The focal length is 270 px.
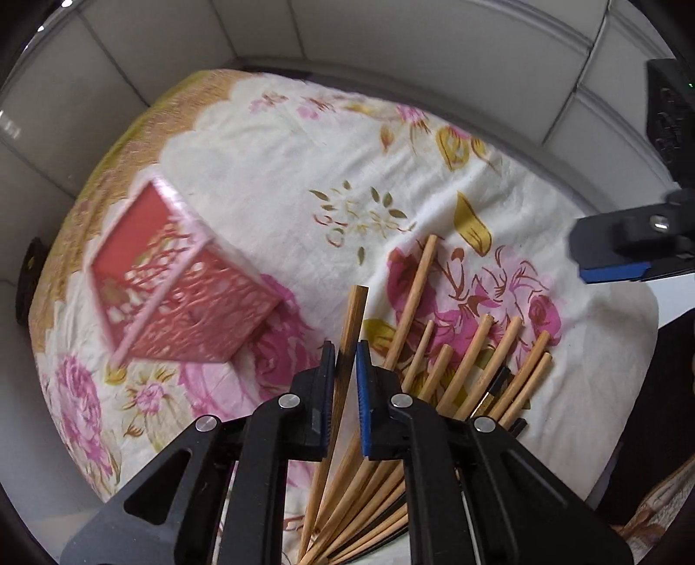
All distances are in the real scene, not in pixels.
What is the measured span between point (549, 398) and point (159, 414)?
0.966 ft

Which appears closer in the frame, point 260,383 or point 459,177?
point 260,383

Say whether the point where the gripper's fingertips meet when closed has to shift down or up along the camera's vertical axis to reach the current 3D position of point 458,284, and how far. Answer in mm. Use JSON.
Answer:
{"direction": "up", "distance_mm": 35}

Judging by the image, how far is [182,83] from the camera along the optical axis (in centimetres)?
27.3

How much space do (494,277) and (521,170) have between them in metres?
0.101

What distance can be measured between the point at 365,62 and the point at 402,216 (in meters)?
0.711

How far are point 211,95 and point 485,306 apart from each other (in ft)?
1.258

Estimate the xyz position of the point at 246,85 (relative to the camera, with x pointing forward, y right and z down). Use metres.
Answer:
(0.245, -0.124, -0.245)

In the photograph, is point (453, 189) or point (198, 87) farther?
point (198, 87)

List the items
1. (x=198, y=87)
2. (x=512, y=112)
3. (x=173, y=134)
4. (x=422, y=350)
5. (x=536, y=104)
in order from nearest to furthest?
(x=422, y=350) → (x=173, y=134) → (x=198, y=87) → (x=536, y=104) → (x=512, y=112)

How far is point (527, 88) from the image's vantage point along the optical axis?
1.194ft

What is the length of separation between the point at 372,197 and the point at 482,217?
8.1cm

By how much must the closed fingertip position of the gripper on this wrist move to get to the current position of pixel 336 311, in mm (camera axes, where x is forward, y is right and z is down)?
(37, -7, -18)

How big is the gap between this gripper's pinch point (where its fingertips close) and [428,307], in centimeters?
6.2

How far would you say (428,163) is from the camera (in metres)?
0.187

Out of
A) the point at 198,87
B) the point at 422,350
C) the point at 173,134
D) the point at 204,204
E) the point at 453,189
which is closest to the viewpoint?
the point at 422,350

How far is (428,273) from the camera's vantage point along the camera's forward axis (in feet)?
0.537

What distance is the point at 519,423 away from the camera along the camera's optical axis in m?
0.129

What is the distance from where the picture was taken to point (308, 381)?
93 millimetres

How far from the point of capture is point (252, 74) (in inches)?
9.92

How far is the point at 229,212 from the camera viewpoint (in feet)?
0.648

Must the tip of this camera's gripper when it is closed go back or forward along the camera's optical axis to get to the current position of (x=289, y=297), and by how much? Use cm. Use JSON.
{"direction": "forward", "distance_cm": 4.1}

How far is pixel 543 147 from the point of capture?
47.7cm

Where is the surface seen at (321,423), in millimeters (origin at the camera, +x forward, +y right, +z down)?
(73, -8, 42)

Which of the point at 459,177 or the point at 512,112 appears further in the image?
the point at 512,112

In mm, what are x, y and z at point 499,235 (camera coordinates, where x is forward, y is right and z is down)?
(165, 107, -34)

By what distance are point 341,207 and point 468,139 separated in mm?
129
